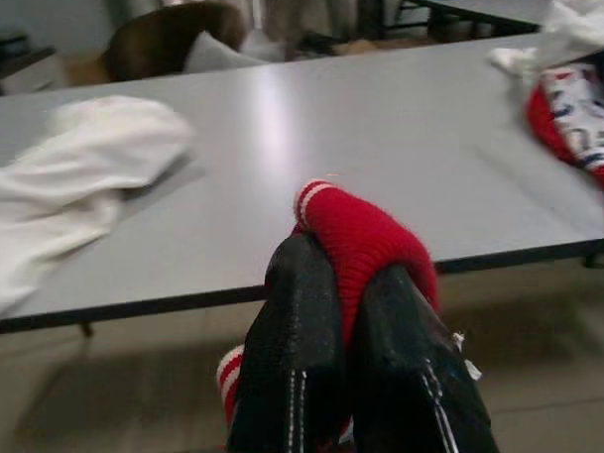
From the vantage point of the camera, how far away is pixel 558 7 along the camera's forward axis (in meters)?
0.55

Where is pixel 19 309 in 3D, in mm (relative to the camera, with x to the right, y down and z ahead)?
(-206, 61, 300)

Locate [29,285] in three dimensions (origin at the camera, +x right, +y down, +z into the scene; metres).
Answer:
(-0.207, 0.045, 0.313)

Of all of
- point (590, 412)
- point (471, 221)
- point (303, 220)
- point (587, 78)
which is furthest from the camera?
point (590, 412)

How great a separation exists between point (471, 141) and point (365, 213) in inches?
17.19

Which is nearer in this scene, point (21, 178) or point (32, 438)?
point (21, 178)

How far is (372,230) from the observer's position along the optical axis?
7.2cm

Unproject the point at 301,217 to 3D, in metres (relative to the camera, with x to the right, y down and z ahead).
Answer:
(0.000, -0.002, 0.089)

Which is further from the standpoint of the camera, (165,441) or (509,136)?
(165,441)

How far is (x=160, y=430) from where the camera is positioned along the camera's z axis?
94.2 cm

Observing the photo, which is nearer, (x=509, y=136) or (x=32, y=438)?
(x=509, y=136)

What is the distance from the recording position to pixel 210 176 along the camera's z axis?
456mm

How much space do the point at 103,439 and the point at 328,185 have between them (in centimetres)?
108.4

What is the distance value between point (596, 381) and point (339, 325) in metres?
1.13

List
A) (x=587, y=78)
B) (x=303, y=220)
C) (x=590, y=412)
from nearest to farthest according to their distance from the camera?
1. (x=303, y=220)
2. (x=587, y=78)
3. (x=590, y=412)

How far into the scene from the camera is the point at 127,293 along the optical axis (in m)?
0.31

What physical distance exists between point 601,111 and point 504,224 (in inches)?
8.23

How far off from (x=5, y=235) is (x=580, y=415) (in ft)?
3.45

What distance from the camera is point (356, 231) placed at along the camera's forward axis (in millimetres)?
73

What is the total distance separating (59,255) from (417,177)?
33.3cm

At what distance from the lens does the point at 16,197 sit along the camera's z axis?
1.148ft

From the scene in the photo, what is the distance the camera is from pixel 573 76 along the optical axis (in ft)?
1.50

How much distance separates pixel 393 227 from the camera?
0.07 meters
